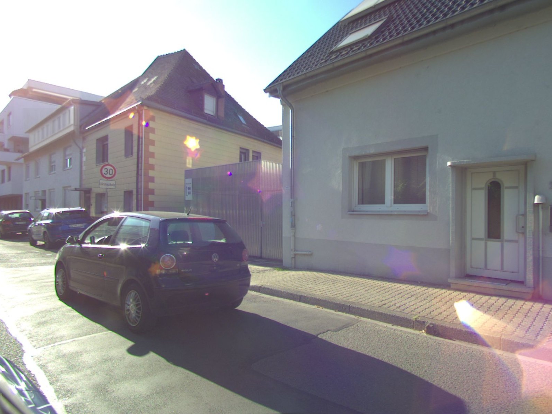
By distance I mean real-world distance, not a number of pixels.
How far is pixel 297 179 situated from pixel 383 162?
227 cm

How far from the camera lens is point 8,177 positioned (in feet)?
125

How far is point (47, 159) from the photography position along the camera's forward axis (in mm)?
27130

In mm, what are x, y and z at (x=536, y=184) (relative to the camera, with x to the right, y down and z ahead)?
(4094, -352, 5250)

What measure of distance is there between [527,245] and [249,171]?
7.48 metres

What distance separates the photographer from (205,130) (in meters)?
18.7

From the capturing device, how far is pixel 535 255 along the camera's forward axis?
525 centimetres

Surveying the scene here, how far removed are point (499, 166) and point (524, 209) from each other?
800 millimetres

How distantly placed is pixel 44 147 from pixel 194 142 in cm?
1711

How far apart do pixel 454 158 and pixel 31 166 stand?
35.0m

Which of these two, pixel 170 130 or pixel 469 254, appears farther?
pixel 170 130

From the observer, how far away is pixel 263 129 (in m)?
24.6

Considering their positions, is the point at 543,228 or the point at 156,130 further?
the point at 156,130

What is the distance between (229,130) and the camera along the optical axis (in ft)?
66.9

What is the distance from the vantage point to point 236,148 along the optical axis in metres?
20.9

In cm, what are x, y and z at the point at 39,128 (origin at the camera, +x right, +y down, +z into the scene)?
(-2038, -662, 3050)

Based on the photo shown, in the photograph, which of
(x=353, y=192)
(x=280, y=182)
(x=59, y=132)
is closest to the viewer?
(x=353, y=192)

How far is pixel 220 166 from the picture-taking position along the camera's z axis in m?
11.9

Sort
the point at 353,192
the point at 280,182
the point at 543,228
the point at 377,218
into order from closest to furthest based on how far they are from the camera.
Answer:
the point at 543,228 < the point at 377,218 < the point at 353,192 < the point at 280,182

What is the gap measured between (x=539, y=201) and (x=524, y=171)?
63 centimetres

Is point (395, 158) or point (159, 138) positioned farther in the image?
point (159, 138)

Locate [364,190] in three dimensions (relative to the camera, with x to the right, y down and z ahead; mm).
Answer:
(2138, -392, 8195)

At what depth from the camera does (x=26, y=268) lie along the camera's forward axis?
7544mm
